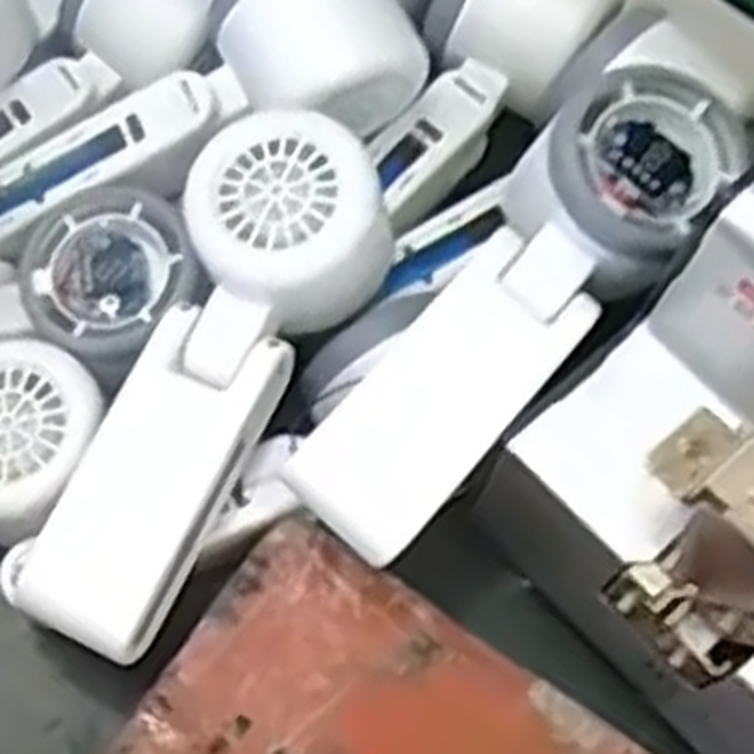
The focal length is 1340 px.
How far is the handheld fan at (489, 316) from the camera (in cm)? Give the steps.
Edges: (700, 83), (343, 540)
True size: about 17.1 cm
Apparent size = sqrt((700 - 343)^2 + (540 - 83)^2) = 580 px
Depth = focal length * true size / apparent size = 1340 * 17.1 / 580 = 39.5 cm
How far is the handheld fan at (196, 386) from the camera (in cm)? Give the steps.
Edges: (335, 119), (74, 640)
True size: about 17.1 cm
Apparent size = sqrt((335 - 74)^2 + (640 - 119)^2) = 583 px
Depth = focal length * true size / apparent size = 1340 * 17.1 / 583 = 39.3 cm
